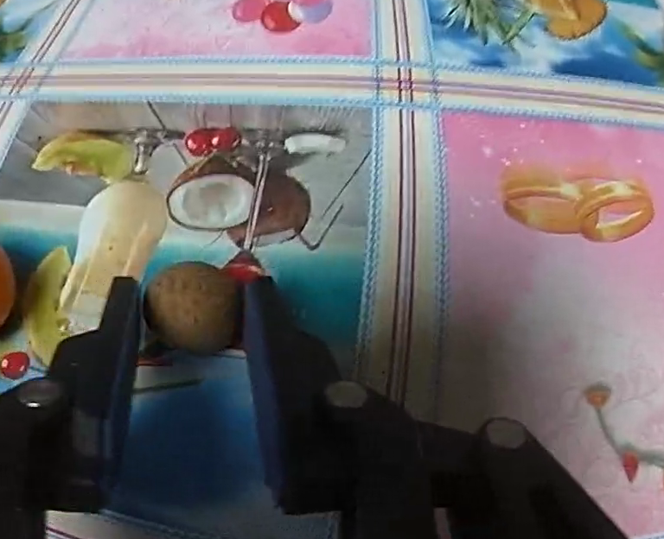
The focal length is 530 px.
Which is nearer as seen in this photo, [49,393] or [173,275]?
[49,393]

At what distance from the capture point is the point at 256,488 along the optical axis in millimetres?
116

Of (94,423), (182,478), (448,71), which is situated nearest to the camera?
(94,423)

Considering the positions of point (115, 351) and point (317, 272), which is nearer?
point (115, 351)

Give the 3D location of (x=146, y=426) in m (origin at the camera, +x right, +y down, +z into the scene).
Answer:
(-0.043, 0.040, 0.121)

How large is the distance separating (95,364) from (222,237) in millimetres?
65

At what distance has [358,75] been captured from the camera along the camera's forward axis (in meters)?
0.172

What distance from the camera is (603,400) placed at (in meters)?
0.125

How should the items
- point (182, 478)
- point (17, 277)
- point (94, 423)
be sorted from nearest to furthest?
point (94, 423)
point (182, 478)
point (17, 277)

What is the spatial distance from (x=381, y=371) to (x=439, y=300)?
24 millimetres

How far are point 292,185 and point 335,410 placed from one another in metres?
0.085

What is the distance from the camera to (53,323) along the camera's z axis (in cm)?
13.2

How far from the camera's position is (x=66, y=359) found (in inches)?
3.44

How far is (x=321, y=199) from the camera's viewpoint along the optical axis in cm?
15.0

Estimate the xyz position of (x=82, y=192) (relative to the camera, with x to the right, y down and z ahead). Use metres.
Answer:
(-0.077, -0.023, 0.151)

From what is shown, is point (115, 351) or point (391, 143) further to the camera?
point (391, 143)

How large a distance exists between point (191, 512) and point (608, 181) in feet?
0.491

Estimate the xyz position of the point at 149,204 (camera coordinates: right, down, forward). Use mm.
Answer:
(-54, -19, 149)

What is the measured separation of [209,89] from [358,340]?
99 millimetres

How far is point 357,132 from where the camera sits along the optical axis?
161 millimetres

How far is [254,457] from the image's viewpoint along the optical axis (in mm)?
119

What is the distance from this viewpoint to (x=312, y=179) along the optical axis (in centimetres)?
15.3

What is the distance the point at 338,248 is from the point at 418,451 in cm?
7.7
